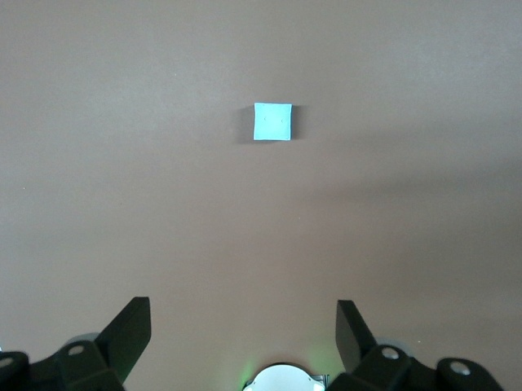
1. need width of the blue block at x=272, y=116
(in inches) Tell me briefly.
Measured across, the blue block at x=272, y=116 comes to 2.3 in.
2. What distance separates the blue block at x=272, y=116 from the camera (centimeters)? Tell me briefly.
The depth of the blue block at x=272, y=116 is 51.1 cm.
